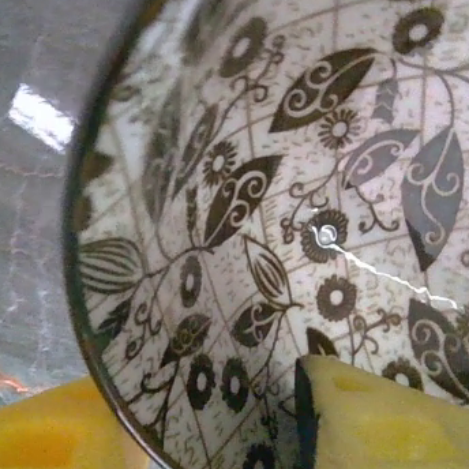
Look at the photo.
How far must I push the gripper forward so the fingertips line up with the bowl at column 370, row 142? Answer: Roughly 3.2 centimeters
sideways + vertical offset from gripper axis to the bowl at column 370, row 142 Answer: 2.8 centimeters right, 3.3 centimeters up
